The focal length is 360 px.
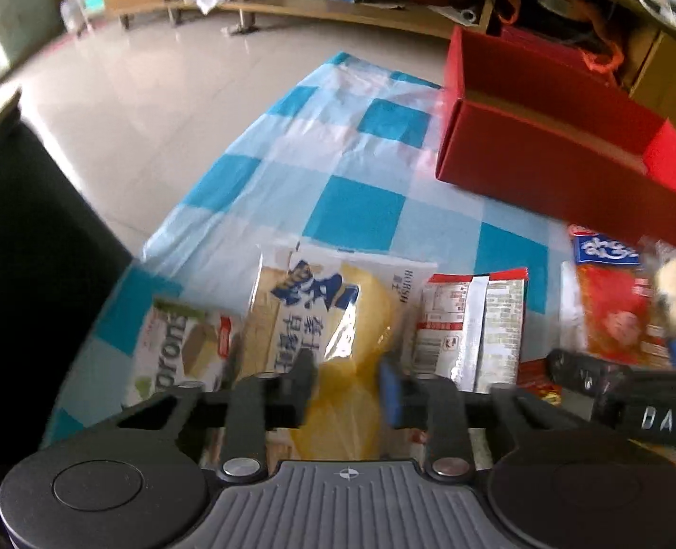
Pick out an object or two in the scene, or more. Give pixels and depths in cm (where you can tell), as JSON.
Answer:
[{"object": "red-and-silver pouch", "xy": [472, 325]}, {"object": "blue-and-white checked cloth", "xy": [349, 159], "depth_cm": 25.5}, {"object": "tiled floor", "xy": [135, 83], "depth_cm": 83.4}, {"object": "yellow bread bag", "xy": [320, 319]}, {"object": "green-and-white wafer pack", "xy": [177, 353], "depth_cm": 17.7}]

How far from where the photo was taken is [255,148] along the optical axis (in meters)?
0.26

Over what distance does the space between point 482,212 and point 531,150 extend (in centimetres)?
5.8

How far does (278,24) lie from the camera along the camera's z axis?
0.94 metres

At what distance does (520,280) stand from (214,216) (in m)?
0.19

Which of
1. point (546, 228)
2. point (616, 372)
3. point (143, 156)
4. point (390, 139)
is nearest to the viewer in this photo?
point (616, 372)

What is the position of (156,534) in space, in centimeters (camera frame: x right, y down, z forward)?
(-2.9, 4.1, 3.9)

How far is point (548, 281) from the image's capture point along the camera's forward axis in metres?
0.21

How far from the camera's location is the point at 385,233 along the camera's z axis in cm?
22.3

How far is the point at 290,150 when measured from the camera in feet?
0.85

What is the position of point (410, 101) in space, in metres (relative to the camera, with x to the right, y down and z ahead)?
(0.067, -0.161, 0.299)

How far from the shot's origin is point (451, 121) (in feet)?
0.66

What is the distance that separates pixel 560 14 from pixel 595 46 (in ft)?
0.39

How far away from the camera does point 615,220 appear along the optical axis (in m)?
0.21

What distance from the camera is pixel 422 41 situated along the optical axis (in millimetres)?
863

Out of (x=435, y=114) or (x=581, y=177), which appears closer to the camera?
(x=581, y=177)

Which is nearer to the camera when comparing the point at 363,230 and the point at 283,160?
the point at 363,230

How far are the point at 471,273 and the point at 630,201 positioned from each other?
139 millimetres
